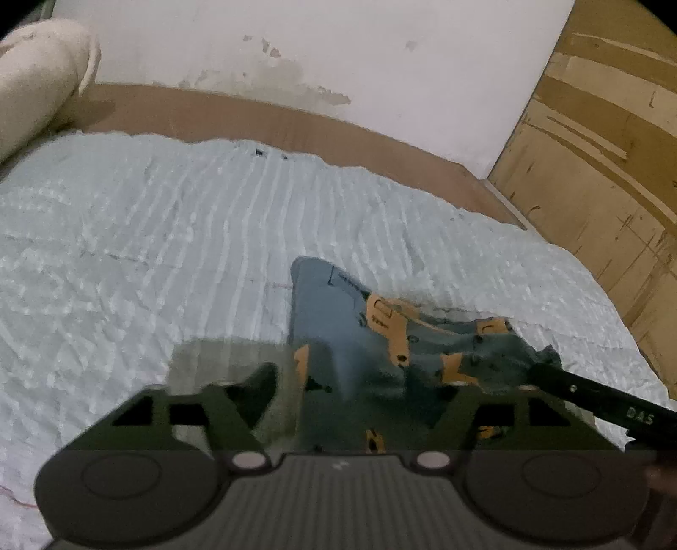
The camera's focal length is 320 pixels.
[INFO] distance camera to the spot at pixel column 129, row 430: 6 centimeters
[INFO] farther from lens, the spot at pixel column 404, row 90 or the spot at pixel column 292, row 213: the spot at pixel column 404, row 90
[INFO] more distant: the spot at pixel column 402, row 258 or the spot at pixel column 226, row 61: the spot at pixel column 226, row 61
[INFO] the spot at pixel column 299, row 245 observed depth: 30 centimeters
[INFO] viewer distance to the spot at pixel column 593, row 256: 75 centimeters
